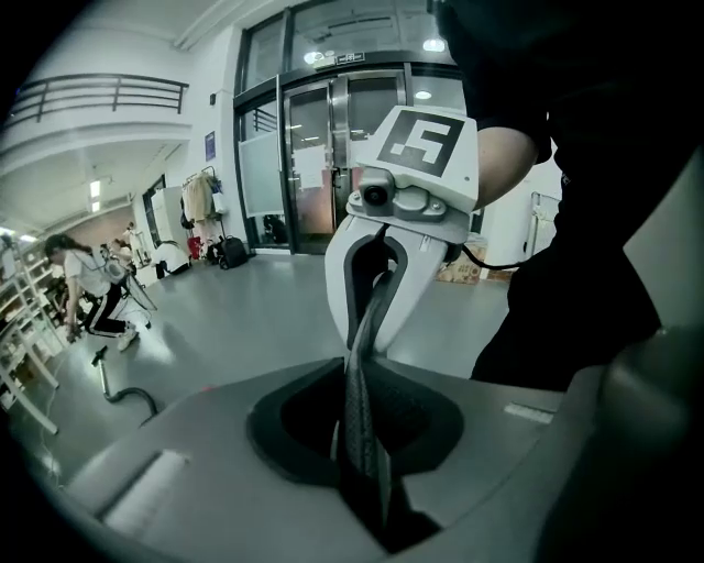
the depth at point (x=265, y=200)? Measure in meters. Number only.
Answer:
2.35
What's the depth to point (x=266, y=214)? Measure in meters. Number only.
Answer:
2.51
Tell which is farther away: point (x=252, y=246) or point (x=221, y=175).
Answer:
point (x=252, y=246)
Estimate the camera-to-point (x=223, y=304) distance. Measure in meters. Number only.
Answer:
1.43
